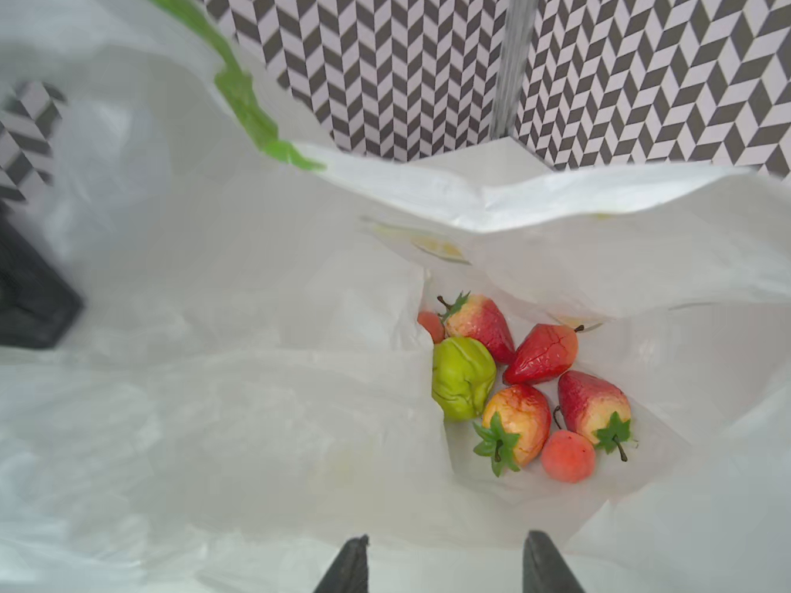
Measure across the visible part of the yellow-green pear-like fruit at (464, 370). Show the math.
True span ~ 6.9 cm
Opposite edges: (463, 421), (466, 336)
Span in the image = sqrt((466 - 463)**2 + (421 - 336)**2) = 85 px
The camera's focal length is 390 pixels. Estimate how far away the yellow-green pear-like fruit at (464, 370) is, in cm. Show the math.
Distance = focal length * true span / span in the image = 390 * 6.9 / 85 = 31.7 cm
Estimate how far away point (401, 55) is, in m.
0.579
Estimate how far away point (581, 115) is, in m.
0.589
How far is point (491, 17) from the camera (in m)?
0.611
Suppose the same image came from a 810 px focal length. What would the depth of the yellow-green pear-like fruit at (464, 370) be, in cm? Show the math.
Distance = focal length * true span / span in the image = 810 * 6.9 / 85 = 65.8 cm
